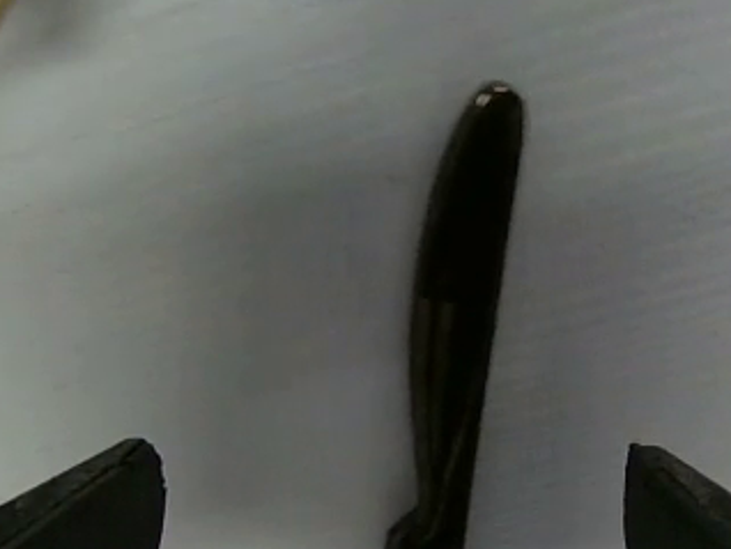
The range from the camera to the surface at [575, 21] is 6.3in.
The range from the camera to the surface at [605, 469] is 7.8in.
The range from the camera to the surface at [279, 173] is 6.9in.
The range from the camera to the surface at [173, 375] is 7.6in.
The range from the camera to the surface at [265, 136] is 6.8in.
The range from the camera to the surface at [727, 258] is 6.9in.
